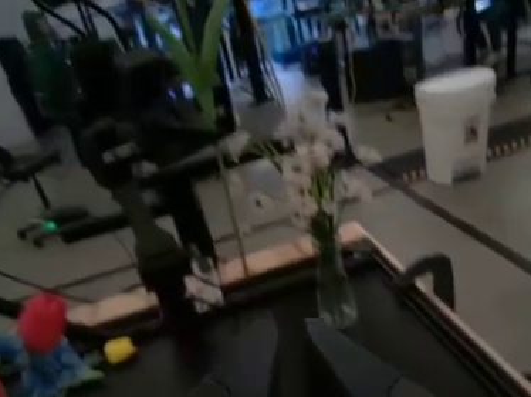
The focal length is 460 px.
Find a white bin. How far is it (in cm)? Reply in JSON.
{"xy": [453, 97], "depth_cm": 263.2}
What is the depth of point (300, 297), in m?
0.797
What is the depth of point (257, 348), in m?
0.087
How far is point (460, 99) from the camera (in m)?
2.641
